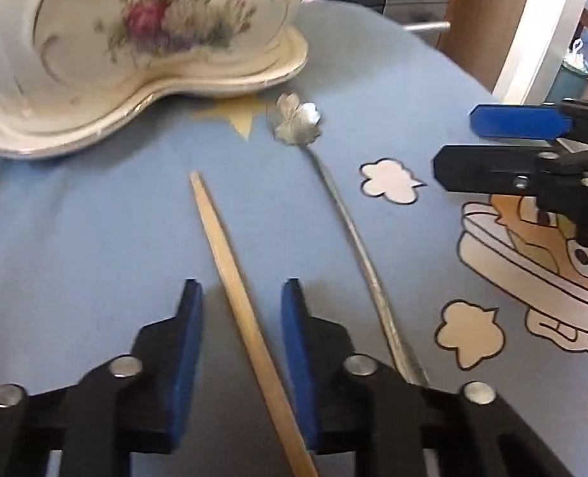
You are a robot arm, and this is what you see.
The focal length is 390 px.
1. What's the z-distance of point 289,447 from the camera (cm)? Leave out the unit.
10.5
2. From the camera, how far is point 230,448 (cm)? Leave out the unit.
10.3
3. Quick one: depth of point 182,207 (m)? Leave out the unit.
0.153
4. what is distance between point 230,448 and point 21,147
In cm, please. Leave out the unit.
14.3
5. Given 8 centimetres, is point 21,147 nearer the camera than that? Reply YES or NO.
NO
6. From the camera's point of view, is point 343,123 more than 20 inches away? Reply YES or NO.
NO
